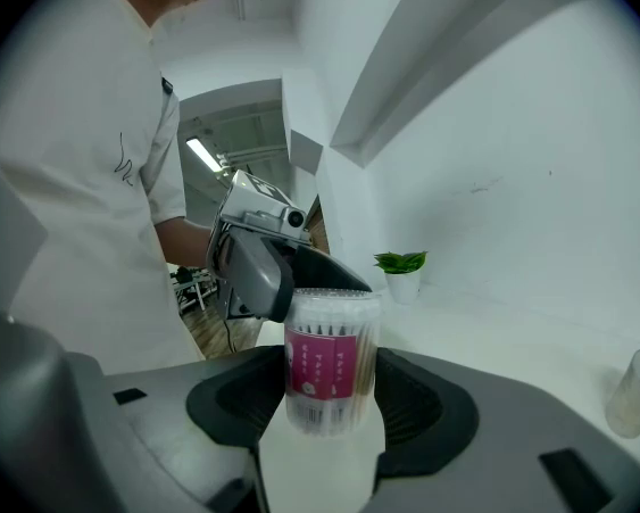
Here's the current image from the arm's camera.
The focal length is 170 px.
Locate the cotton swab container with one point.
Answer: (329, 361)
